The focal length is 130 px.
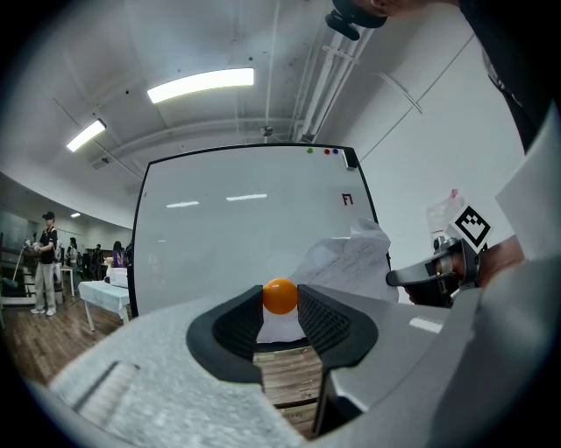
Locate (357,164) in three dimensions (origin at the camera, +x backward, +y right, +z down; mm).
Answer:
(-627, 417, -313)

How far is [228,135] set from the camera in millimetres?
2318

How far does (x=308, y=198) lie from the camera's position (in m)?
0.57

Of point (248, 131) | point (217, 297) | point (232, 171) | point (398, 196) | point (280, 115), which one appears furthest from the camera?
point (248, 131)

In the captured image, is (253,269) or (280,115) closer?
(253,269)

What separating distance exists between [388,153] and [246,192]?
4.854 feet

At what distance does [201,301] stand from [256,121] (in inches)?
106.51

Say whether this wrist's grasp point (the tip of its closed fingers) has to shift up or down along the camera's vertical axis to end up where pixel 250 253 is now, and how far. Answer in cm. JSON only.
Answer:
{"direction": "down", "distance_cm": 6.5}

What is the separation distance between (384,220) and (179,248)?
1.75m

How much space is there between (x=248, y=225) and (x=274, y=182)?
22.5 centimetres

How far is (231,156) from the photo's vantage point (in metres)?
0.59

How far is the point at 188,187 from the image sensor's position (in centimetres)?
53.7

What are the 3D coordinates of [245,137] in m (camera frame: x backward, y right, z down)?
(-2.397, -0.704, -1.739)

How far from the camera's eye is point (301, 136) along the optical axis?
6.434 feet

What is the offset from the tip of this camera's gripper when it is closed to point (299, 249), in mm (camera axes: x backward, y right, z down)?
(-403, 67, 55)

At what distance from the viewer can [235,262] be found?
0.48 meters

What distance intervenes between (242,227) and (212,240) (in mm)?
131

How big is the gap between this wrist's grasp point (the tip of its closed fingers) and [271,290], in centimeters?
1.8

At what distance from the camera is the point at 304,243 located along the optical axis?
0.52 meters

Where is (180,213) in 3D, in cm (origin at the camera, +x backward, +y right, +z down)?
(-50.5, -44.4, -4.2)

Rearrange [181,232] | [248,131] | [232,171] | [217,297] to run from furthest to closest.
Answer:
[248,131], [232,171], [181,232], [217,297]

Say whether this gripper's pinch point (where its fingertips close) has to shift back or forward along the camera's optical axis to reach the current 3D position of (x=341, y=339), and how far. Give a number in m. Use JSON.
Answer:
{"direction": "back", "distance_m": 0.060}

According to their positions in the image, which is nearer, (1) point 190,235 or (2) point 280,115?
(1) point 190,235

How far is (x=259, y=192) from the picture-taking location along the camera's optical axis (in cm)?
55.9

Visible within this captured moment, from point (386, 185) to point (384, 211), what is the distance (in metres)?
0.28

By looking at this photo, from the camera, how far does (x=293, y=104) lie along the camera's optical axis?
1.84 meters

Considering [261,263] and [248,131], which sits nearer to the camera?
[261,263]
